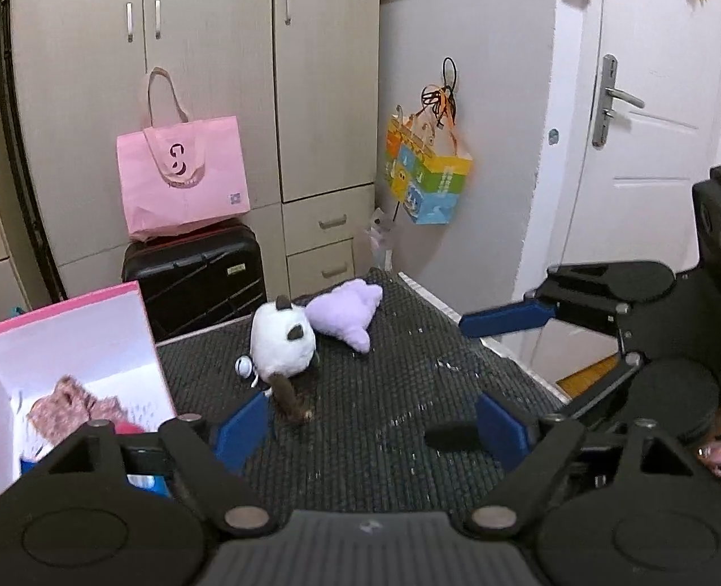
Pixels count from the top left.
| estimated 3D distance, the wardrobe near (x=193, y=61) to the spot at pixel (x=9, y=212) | 70.9 cm. |
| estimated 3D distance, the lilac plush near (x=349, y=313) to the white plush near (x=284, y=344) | 9.7 cm. |
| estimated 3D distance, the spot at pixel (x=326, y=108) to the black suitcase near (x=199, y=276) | 62.3 cm. |
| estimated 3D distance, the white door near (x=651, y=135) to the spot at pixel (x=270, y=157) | 108.8 cm. |
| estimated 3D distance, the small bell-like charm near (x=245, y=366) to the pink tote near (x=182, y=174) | 69.3 cm. |
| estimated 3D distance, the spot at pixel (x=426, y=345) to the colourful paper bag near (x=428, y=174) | 59.2 cm. |
